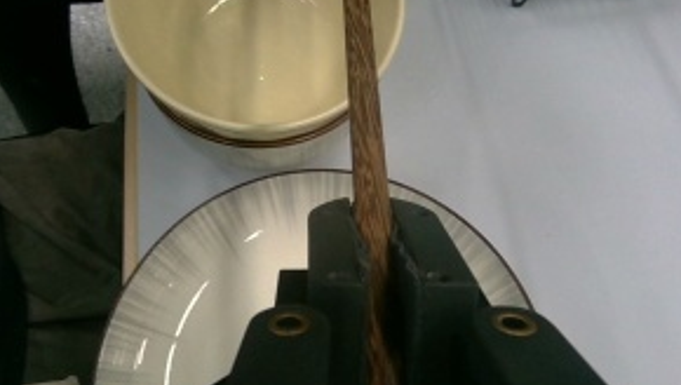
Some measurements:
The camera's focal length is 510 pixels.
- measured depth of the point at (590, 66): 324 mm
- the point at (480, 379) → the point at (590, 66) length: 308 mm
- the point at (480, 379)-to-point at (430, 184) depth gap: 215 mm
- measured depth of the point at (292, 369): 62 mm
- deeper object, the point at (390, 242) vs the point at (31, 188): the point at (31, 188)
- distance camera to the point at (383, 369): 83 mm
